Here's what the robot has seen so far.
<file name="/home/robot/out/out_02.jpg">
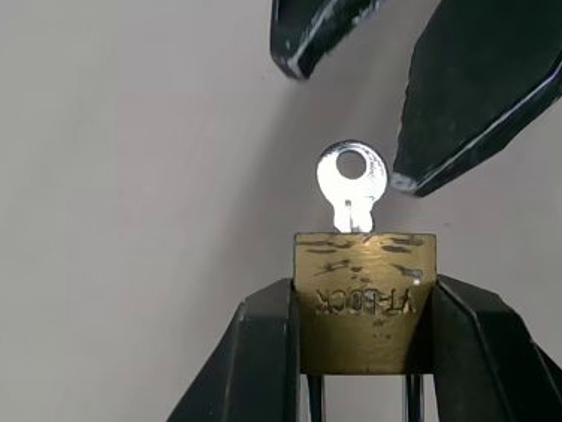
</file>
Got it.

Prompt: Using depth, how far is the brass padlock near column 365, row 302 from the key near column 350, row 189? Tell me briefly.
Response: 2.1 centimetres

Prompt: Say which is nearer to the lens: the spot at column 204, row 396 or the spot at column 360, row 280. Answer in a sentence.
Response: Pretty sure it's the spot at column 204, row 396.

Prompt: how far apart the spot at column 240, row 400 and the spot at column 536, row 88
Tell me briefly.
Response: 6.5 centimetres

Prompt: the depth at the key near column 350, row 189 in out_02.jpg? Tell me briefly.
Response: 10.2 centimetres, roughly.

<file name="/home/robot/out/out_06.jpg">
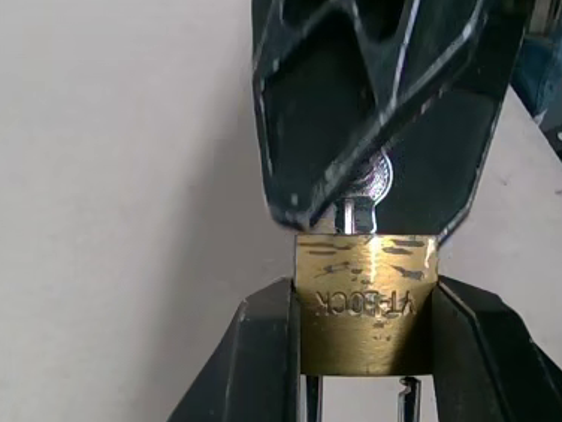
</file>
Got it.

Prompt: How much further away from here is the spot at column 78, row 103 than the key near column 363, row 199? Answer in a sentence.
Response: The spot at column 78, row 103 is 14.9 centimetres farther back.

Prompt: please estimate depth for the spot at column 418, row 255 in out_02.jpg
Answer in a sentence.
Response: The spot at column 418, row 255 in out_02.jpg sits about 9.4 centimetres away.

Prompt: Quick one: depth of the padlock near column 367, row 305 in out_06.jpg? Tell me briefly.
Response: 9.0 centimetres.

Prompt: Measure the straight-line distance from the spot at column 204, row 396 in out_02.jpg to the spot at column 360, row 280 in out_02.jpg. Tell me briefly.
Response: Straight line: 3.4 centimetres.

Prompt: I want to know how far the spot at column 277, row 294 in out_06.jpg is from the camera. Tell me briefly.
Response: 8.7 centimetres or so.

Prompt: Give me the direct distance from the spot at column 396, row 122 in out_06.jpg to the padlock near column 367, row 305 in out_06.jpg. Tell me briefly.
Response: roughly 2.8 centimetres

